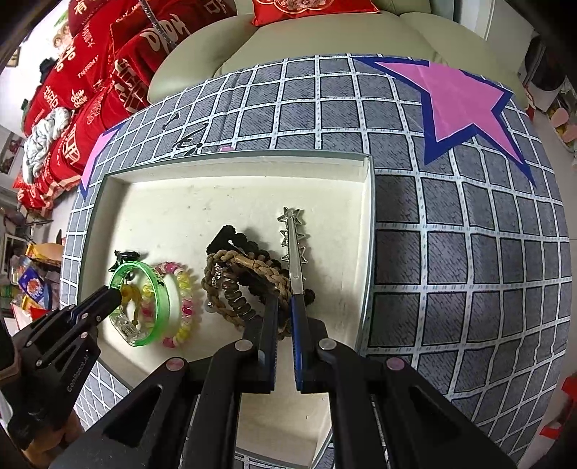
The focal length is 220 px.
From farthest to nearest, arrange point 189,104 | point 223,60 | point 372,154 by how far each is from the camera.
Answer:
point 223,60 → point 189,104 → point 372,154

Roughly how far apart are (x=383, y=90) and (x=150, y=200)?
0.266 metres

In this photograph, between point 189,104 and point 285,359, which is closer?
point 285,359

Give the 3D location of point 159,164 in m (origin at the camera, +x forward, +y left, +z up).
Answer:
(0.173, 0.114, 0.076)

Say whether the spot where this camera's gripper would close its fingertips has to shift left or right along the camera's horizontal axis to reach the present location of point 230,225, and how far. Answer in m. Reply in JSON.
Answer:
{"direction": "left", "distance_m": 0.038}

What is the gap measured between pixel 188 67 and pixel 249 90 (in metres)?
0.388

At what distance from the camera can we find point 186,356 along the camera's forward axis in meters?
0.158

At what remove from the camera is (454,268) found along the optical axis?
0.123 m

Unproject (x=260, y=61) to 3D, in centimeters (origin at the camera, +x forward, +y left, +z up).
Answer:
(35.5, 4.7, 39.9)

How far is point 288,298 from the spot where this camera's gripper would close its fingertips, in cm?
0.6

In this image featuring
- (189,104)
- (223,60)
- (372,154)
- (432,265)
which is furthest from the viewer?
(223,60)

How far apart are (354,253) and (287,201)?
62mm

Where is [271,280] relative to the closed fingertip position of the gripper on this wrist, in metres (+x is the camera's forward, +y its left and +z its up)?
(0.005, 0.008, 0.016)

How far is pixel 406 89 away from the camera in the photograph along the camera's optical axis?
157 millimetres

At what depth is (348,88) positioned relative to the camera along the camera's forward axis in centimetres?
17.2

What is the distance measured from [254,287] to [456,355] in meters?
0.158

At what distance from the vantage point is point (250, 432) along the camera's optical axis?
0.125 meters

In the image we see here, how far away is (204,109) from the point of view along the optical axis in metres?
0.215

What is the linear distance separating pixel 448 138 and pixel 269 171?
16.5 cm

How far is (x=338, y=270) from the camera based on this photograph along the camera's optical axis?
0.144 m

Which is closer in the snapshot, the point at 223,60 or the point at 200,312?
the point at 200,312

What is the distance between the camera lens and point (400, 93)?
0.158 metres

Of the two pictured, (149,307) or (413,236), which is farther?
(149,307)

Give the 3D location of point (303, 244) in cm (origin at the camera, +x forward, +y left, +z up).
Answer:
(15.3, -1.4, 0.2)

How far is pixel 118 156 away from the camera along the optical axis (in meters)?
0.257

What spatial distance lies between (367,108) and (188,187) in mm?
182

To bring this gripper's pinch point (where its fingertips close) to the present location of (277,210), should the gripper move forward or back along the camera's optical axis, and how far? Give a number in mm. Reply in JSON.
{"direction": "forward", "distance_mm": 34}
